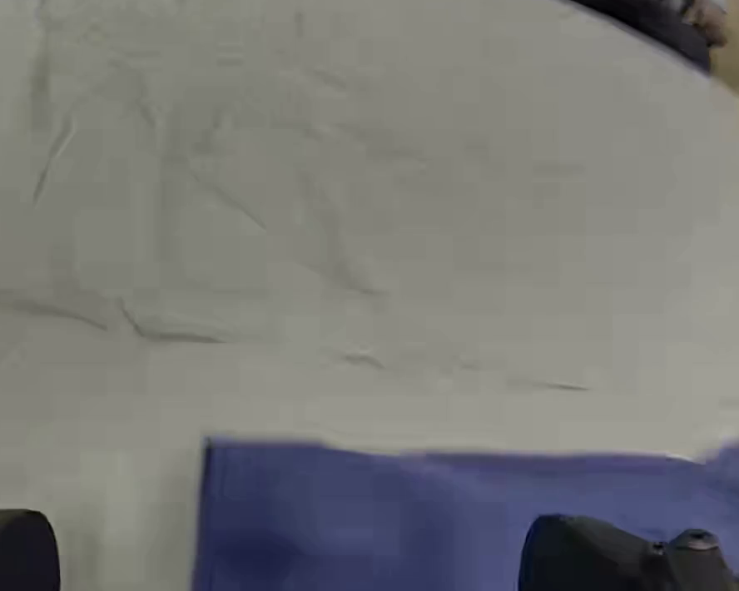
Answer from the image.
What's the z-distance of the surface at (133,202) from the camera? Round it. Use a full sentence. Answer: The camera sees the surface at (133,202) at a depth of 20 cm.
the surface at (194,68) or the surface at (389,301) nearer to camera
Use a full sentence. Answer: In this photo, of the surface at (194,68) and the surface at (389,301), the one closer to the camera is the surface at (389,301).
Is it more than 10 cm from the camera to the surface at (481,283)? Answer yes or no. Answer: yes
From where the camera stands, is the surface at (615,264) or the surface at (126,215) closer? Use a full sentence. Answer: Of the surface at (615,264) and the surface at (126,215), the one in front from the camera's view is the surface at (126,215).
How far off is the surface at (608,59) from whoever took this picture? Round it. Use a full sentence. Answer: The z-distance from the camera to the surface at (608,59) is 50 cm.
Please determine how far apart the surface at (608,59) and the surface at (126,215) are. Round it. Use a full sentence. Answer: The real-world distance between the surface at (608,59) and the surface at (126,215) is approximately 57 cm.
